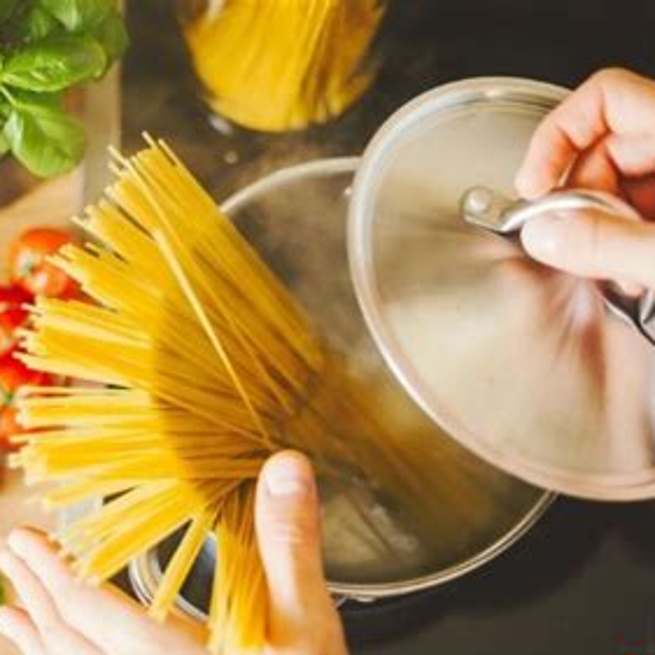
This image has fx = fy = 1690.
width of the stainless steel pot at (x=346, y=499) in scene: 21.1 centimetres.
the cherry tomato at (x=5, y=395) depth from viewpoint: 87.7 centimetres.
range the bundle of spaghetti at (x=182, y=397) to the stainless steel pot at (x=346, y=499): 11.2 centimetres.
